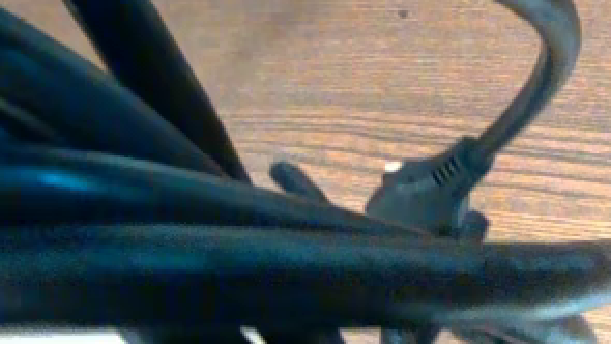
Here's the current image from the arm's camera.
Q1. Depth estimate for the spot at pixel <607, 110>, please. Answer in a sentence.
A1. In camera coordinates, the spot at pixel <607, 110> has a depth of 354 millimetres.

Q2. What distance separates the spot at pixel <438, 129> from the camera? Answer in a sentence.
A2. The spot at pixel <438, 129> lies at roughly 396 millimetres from the camera.

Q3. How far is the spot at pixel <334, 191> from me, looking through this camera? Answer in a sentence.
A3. The spot at pixel <334, 191> lies at roughly 423 millimetres from the camera.

